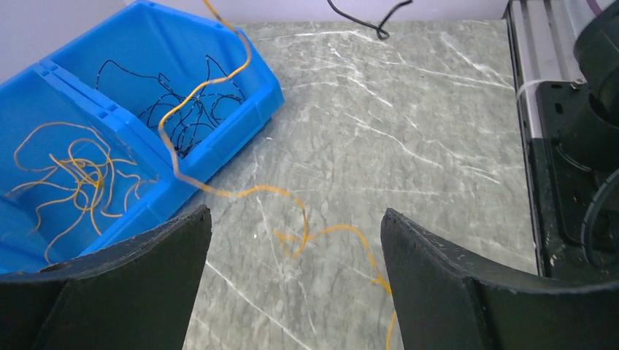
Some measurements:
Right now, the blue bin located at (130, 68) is 0.41 m from the gripper tips.
